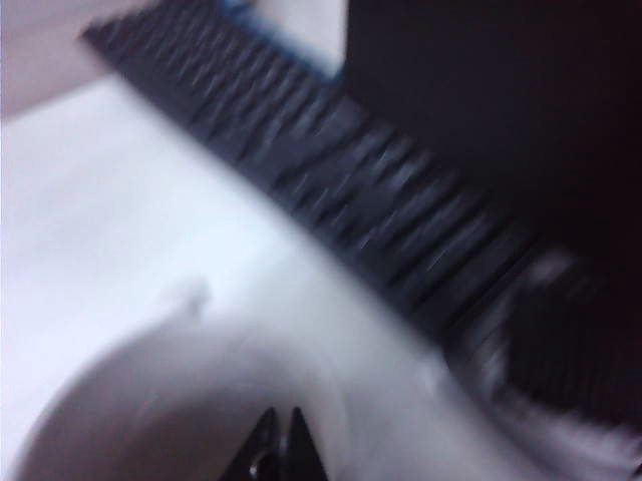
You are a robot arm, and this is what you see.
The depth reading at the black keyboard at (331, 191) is 301 mm.
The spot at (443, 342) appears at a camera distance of 242 mm.
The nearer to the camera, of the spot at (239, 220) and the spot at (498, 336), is the spot at (498, 336).
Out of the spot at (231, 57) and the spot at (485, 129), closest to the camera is the spot at (485, 129).
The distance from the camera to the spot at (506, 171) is 203 mm.
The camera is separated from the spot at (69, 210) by 322 mm.
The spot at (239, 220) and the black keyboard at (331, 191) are 69 mm apart.
